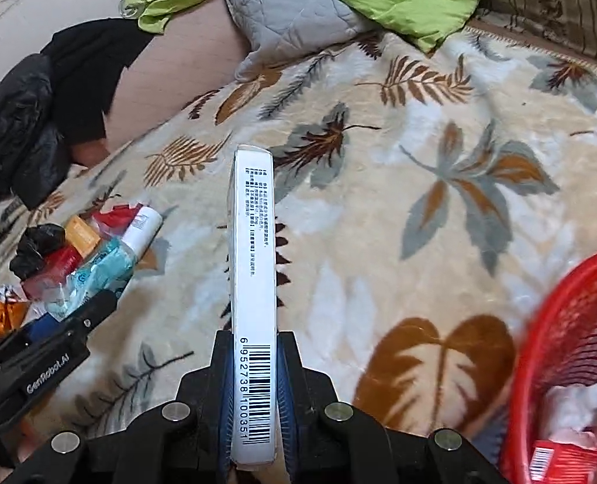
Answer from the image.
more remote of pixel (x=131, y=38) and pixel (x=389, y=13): pixel (x=131, y=38)
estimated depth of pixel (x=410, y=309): 21 cm
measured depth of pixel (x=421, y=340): 20 cm
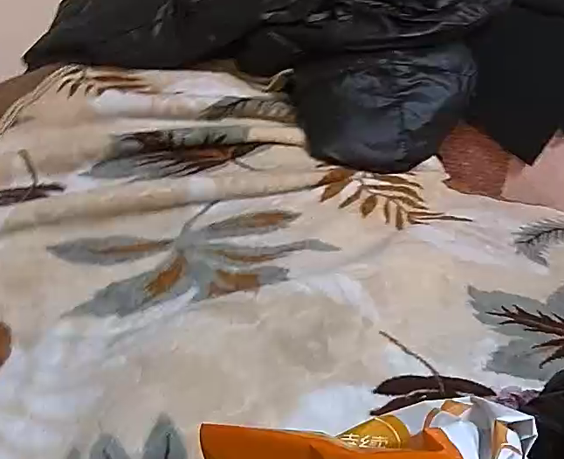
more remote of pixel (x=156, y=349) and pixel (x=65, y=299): pixel (x=65, y=299)
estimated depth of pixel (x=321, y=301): 26 cm
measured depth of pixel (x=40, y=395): 20 cm
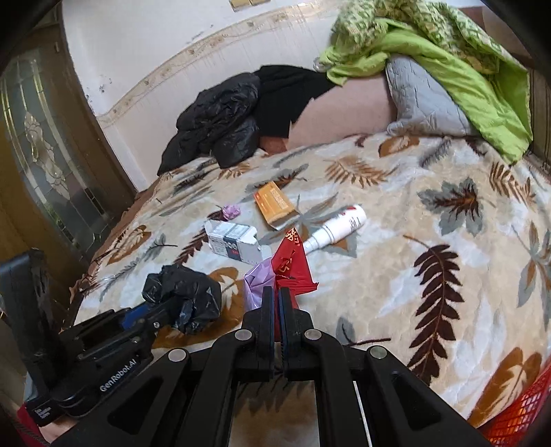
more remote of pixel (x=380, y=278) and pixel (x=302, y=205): pixel (x=302, y=205)
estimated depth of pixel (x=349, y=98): 51 cm
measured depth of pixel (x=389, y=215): 25 cm
